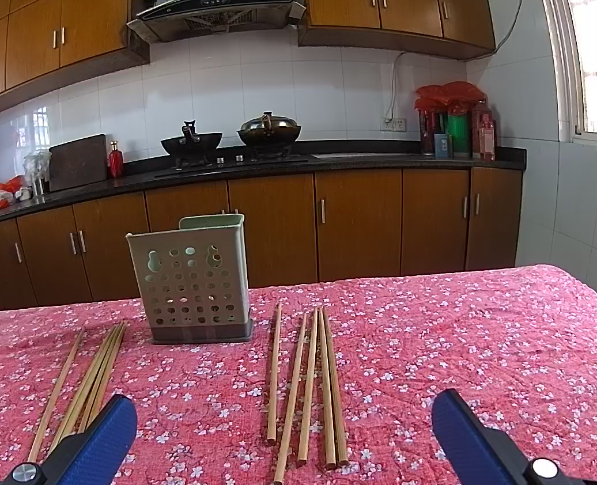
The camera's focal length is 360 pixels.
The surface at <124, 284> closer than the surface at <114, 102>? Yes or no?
yes

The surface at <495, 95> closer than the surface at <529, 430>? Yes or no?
no

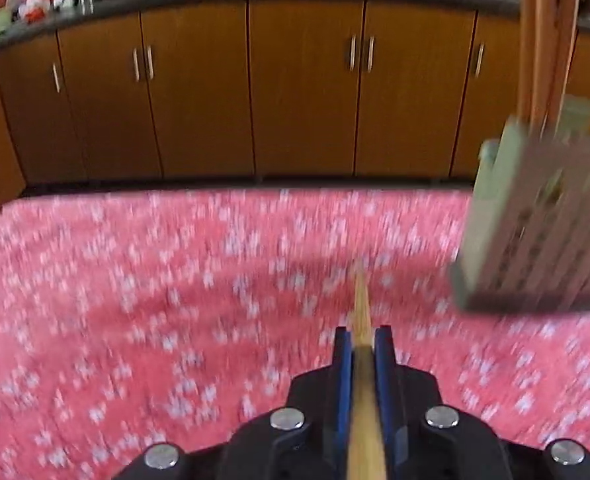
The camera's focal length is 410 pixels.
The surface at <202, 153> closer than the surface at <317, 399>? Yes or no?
no

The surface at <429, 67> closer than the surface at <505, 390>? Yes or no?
no

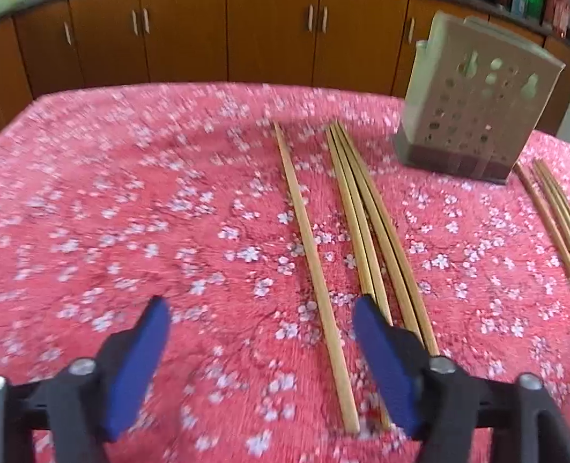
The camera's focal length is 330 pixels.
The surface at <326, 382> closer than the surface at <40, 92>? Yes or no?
yes

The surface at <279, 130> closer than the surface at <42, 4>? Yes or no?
yes

